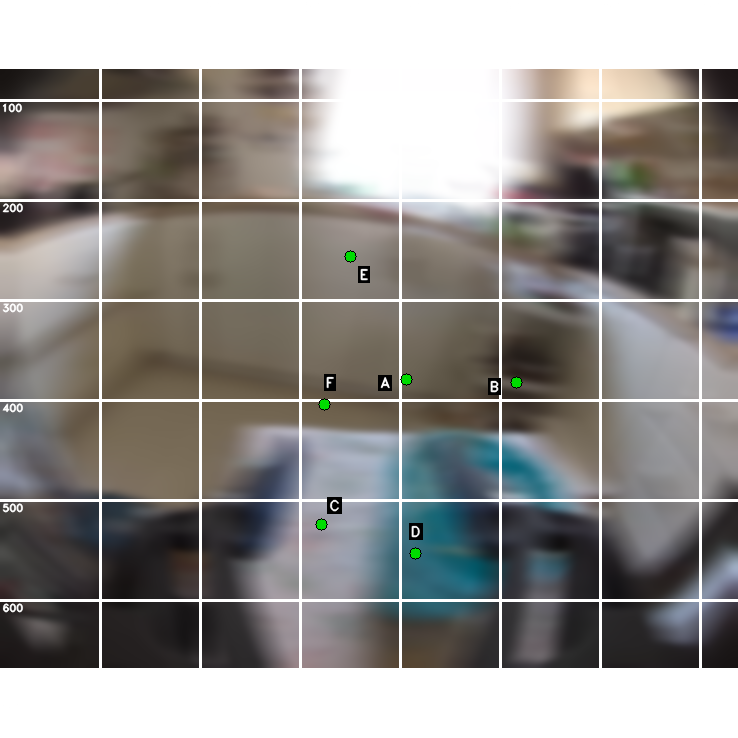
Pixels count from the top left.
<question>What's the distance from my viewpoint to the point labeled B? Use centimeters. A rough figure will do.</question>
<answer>It's roughly 88 centimeters from the lens.</answer>
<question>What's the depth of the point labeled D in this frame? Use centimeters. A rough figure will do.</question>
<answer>Depth: 12 centimeters.</answer>
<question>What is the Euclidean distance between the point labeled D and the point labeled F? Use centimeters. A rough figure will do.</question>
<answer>About 108 centimeters, straight-line.</answer>
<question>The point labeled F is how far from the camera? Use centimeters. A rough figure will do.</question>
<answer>Somewhere near 118 centimeters.</answer>
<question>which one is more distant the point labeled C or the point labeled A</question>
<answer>The point labeled A is more distant.</answer>
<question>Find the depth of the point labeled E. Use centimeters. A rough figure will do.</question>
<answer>The camera is 97 centimeters from the point labeled E.</answer>
